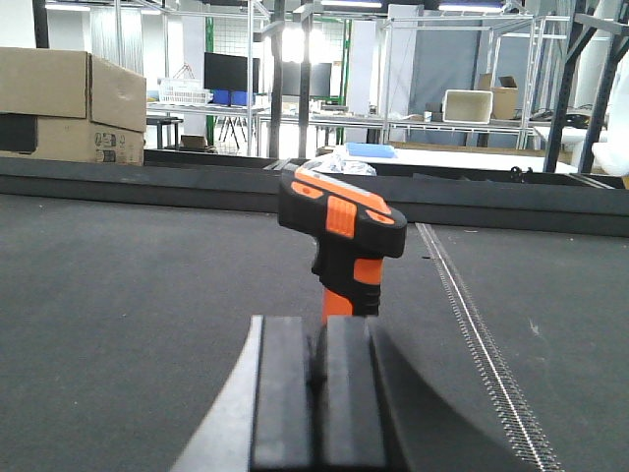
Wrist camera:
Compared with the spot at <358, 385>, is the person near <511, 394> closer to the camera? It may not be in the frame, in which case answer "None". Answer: None
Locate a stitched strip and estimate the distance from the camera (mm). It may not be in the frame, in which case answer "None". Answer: <482, 333>, 523 millimeters
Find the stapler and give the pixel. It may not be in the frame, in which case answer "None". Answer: None
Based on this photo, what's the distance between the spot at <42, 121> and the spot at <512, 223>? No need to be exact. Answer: 960 millimeters
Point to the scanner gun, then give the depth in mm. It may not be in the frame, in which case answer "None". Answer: <338, 221>, 342 millimeters
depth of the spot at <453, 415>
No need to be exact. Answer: 80 millimeters
